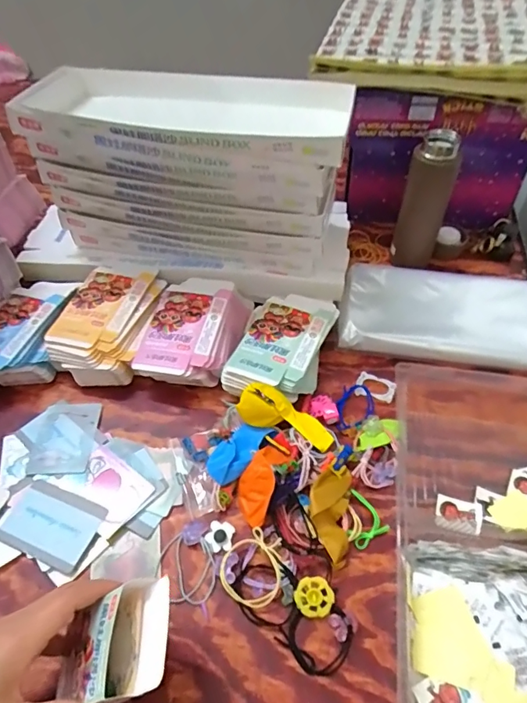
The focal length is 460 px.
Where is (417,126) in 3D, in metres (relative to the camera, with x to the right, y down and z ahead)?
(0.209, -0.305, 0.622)

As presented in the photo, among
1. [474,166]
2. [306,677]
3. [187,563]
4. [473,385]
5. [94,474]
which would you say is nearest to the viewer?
[306,677]

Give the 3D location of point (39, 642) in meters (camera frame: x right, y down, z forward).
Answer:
(-0.145, 0.188, 0.293)

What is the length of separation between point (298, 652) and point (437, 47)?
28.57 inches

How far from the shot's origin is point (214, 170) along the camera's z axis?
480 millimetres

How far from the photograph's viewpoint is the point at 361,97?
0.591 metres

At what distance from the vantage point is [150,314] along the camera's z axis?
1.850 feet

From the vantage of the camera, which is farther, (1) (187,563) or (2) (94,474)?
(2) (94,474)

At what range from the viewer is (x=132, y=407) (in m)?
0.529

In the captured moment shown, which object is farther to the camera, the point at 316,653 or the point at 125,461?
the point at 125,461

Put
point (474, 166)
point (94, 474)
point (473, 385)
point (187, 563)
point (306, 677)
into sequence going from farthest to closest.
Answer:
point (474, 166), point (473, 385), point (94, 474), point (187, 563), point (306, 677)

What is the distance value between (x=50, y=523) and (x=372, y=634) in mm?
306

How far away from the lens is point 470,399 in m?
0.527

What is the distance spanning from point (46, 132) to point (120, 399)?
1.001 ft

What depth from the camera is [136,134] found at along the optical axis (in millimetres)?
453

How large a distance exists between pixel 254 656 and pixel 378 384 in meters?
0.302

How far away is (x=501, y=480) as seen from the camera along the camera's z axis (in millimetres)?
458

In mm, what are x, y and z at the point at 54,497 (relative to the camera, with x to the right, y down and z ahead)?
(-207, 144, 449)

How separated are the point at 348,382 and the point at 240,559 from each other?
0.757 feet

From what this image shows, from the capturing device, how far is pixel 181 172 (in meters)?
0.492

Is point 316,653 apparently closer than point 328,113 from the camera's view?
Yes

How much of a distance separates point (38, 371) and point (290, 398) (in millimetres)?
298

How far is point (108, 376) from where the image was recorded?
522mm
